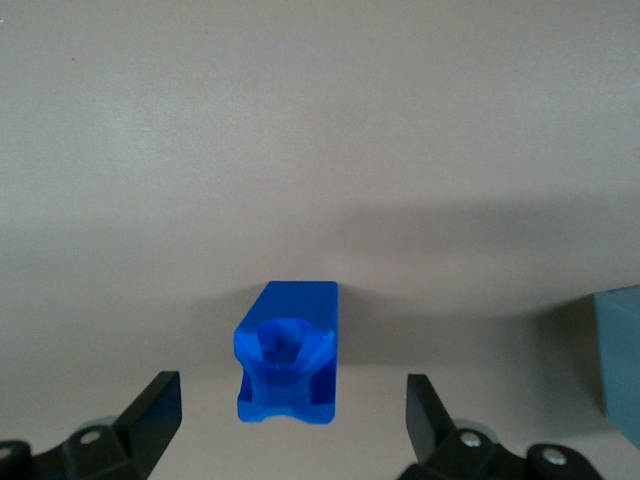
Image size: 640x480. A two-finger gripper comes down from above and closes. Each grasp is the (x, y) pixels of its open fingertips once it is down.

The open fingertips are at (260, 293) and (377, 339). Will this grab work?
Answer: No

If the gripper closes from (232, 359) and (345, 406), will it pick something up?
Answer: Yes

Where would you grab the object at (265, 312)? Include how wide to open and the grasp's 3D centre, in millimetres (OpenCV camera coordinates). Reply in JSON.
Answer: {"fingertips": [[225, 351], [358, 357]], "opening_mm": 66, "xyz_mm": [-16, 57, 191]}

